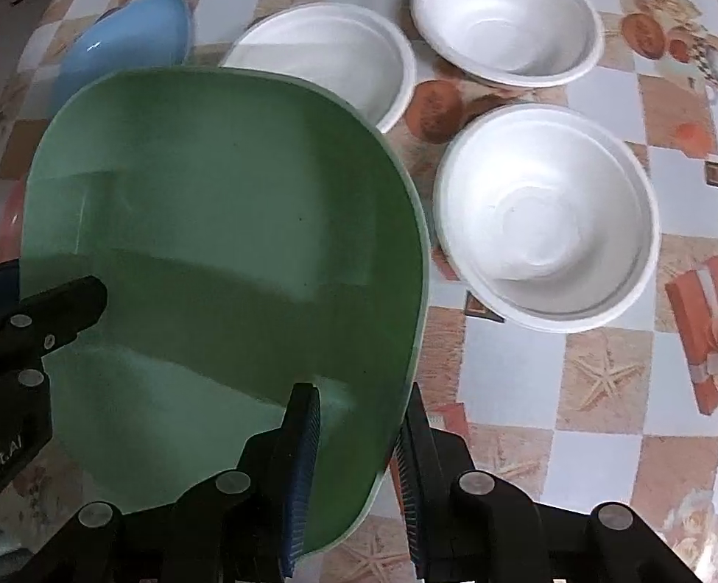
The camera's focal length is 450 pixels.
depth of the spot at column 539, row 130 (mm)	240
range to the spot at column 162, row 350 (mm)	156
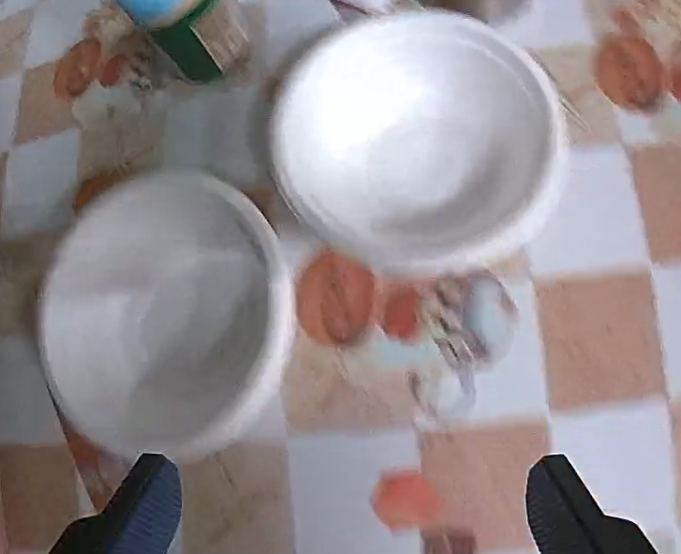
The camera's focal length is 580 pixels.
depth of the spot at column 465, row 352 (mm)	266
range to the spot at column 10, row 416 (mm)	303
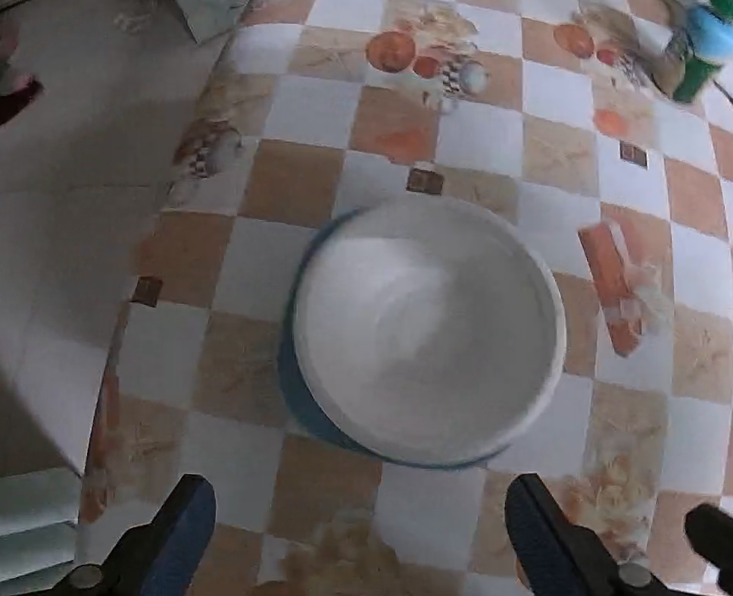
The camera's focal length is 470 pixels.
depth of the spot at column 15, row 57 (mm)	1224
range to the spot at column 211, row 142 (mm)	324
